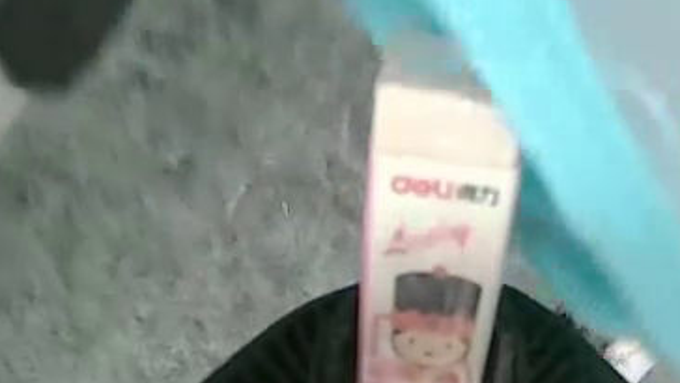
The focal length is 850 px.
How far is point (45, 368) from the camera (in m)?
0.242
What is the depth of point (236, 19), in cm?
19.5
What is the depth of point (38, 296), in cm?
23.1
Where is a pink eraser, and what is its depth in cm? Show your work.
Location: (434, 264)
Edges: (363, 263), (501, 274)
Span in pixels = √((501 − 363)² + (274 − 263)²) = 138 px
Physical span ≈ 1.8 cm
Distance = focal length × physical span / span in pixels = 850 × 1.8 / 138 = 11.1 cm
